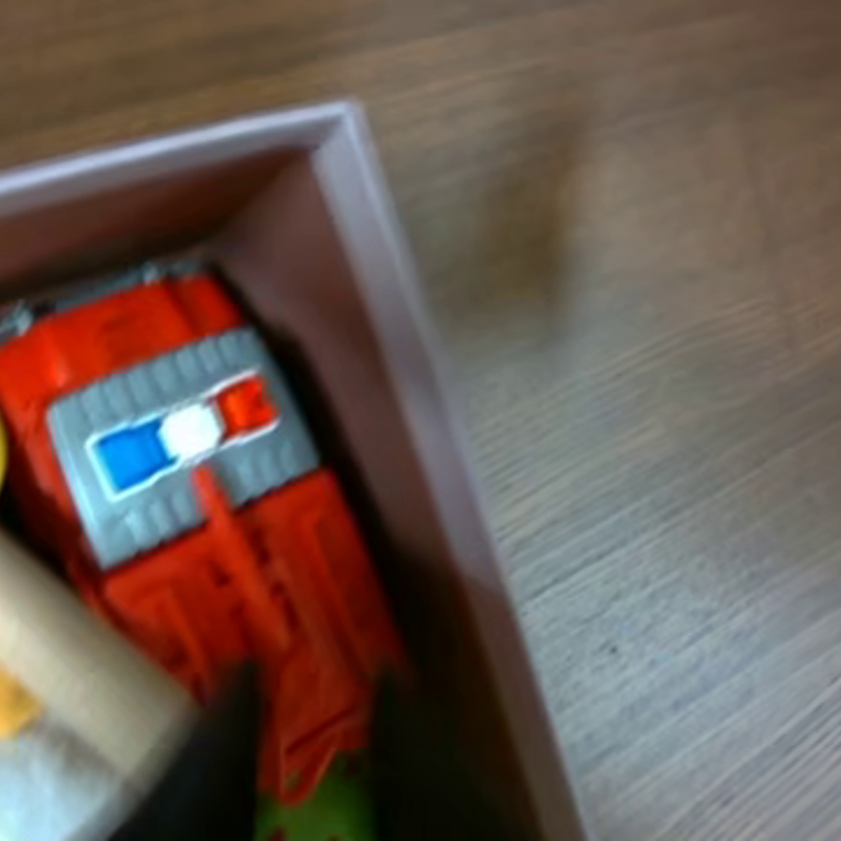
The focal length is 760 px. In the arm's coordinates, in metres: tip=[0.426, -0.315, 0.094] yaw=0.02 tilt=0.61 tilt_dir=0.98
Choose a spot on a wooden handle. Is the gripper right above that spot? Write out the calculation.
Wooden handle: at (101, 687)
Where the gripper would land: (245, 637)
Offset right in the picture ≈ -0.023 m
Offset up in the picture ≈ -0.005 m
Picture right, in the arm's axes = (cos(yaw), sin(yaw)) = (cos(0.02), sin(0.02)) = (1.000, 0.020)
Picture up, in the arm's axes = (-sin(yaw), cos(yaw)) = (-0.020, 1.000)
Move = offset right * picture right + offset up * picture up = -0.023 * (1.000, 0.020) + (-0.005) * (-0.020, 1.000) = (-0.023, -0.005) m
New position = tip + move = (0.426, -0.315) + (-0.023, -0.005) = (0.403, -0.320) m
Length of the move = sqrt((-0.023)^2 + (-0.005)^2) = 0.024 m
Lined up (within 0.02 m)? 0.024 >= 0.02, so no
